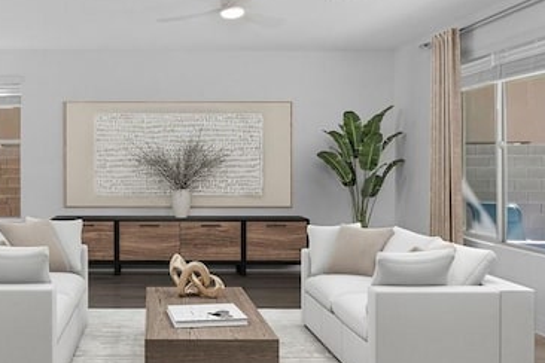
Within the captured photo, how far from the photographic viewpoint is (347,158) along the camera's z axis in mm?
7644

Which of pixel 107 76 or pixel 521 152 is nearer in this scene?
pixel 521 152

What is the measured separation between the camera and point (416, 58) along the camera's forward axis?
763 cm

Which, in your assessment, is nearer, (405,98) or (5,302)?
(5,302)

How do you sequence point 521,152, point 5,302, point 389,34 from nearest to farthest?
1. point 5,302
2. point 521,152
3. point 389,34

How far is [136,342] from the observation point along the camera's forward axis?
4.42 metres

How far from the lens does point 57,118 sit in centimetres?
763

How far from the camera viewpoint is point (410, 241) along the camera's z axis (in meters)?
4.62

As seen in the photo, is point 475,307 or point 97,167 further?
point 97,167

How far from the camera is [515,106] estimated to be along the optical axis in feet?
19.4

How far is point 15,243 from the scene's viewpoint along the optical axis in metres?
4.57

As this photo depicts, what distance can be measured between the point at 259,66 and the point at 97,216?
8.62 ft

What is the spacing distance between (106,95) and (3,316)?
4905mm

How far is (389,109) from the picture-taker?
7.79 meters

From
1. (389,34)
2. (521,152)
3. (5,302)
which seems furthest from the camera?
(389,34)

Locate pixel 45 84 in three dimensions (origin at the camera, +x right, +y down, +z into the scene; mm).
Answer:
(-2683, -1156, 7591)

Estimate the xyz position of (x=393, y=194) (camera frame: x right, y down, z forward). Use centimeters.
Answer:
(145, 15, 829)

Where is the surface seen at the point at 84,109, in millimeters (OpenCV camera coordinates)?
(-2225, -855, 7642)

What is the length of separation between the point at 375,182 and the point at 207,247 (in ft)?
6.68

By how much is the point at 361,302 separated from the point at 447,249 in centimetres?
58

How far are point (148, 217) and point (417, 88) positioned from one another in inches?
131

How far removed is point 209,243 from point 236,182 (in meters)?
0.89

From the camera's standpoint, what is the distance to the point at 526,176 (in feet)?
19.1
